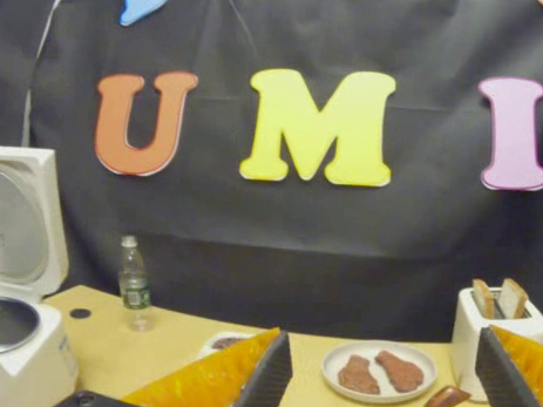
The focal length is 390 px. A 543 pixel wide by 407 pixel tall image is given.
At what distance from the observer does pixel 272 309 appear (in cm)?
87.3

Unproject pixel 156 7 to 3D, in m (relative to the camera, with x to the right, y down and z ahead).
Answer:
(-0.381, -0.617, 0.917)

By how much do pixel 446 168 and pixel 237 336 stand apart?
0.60m

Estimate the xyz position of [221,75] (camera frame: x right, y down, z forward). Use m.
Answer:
(-0.142, -0.354, 0.888)

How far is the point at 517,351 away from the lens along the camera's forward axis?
107 millimetres

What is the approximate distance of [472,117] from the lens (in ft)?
2.39

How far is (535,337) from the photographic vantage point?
38.7 cm

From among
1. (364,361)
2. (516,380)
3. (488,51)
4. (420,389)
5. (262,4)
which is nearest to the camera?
(516,380)

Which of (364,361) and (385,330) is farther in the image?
(385,330)

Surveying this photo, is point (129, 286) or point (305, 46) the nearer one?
point (129, 286)

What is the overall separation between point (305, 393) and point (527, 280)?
594 mm

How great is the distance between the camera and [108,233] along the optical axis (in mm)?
959

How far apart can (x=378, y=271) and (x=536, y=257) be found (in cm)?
38.3

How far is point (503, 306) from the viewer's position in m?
0.49

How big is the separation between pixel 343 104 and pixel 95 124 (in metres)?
0.69

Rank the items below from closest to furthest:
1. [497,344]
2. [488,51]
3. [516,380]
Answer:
1. [516,380]
2. [497,344]
3. [488,51]

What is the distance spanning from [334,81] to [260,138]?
9.10 inches

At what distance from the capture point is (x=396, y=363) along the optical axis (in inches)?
22.52

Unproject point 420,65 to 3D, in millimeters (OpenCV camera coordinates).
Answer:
(333, -372, 773)

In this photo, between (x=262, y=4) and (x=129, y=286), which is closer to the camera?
(x=129, y=286)

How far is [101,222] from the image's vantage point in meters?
0.96

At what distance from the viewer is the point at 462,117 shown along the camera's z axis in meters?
0.74

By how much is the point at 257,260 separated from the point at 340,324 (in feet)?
0.84
